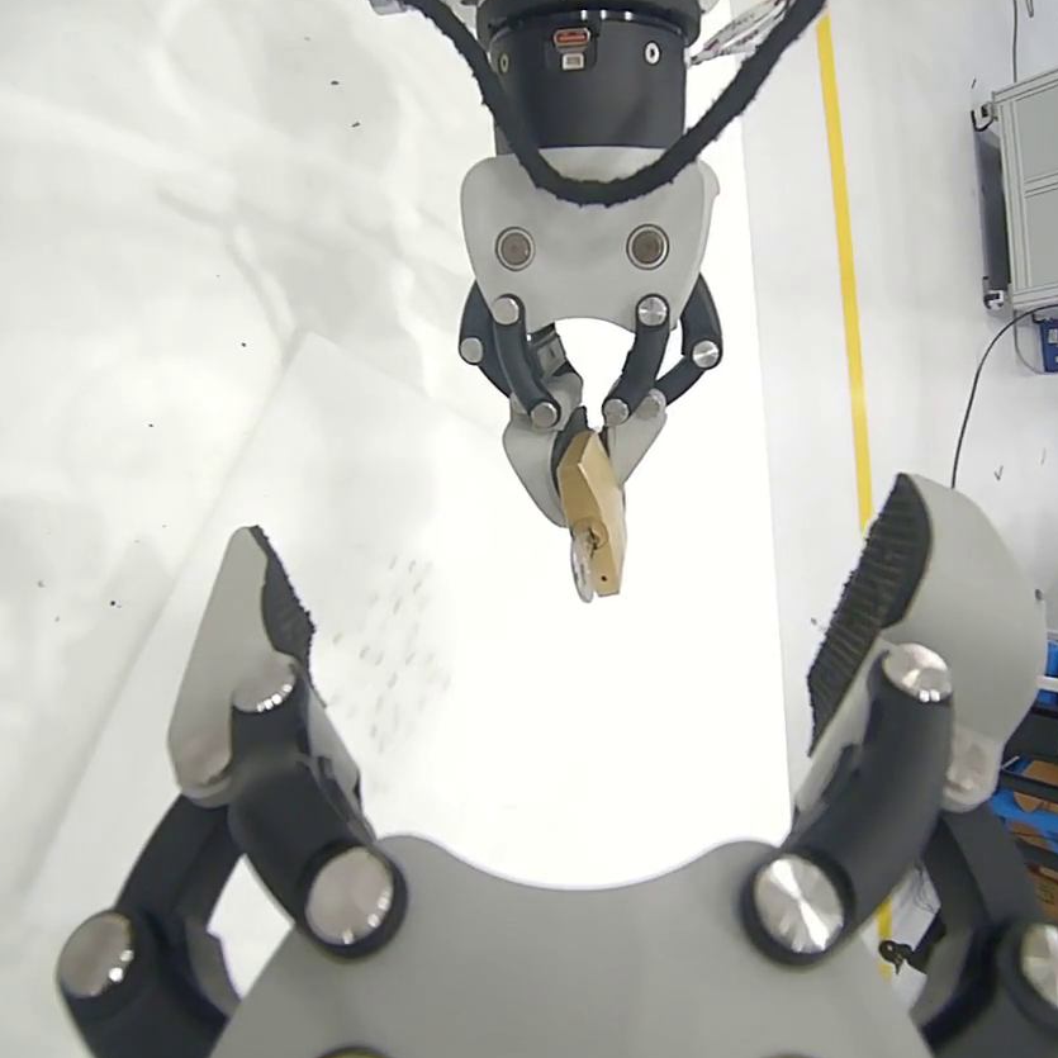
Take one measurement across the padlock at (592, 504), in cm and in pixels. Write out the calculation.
Physical size ~ 5.2 cm
Opposite edges: (579, 433), (610, 594)
Size in the image = sqrt((610 - 579)**2 + (594 - 433)**2) = 164 px
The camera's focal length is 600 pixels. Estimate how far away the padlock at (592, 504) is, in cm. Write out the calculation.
Distance = focal length * physical size / size in the image = 600 * 5.2 / 164 = 19.0 cm
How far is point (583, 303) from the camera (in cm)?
17.4
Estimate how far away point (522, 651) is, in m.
0.39
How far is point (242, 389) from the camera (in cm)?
29.9
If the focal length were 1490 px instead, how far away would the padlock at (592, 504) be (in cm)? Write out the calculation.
Distance = focal length * physical size / size in the image = 1490 * 5.2 / 164 = 47.2 cm
